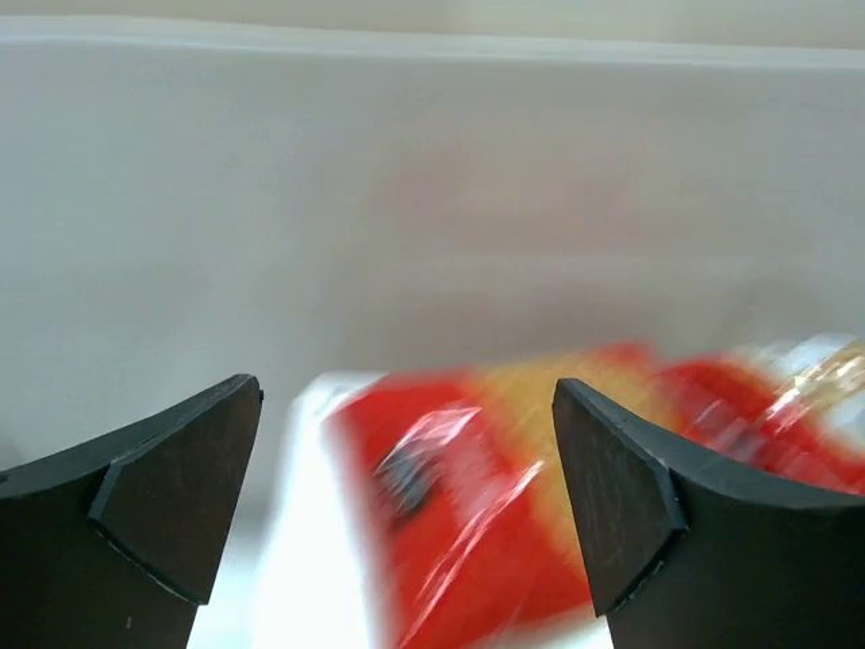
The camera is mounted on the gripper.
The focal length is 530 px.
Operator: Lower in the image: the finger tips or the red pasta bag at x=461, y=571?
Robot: The red pasta bag at x=461, y=571.
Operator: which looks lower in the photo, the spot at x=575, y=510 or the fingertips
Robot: The spot at x=575, y=510.
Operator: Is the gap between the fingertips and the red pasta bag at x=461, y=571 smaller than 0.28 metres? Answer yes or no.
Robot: Yes.
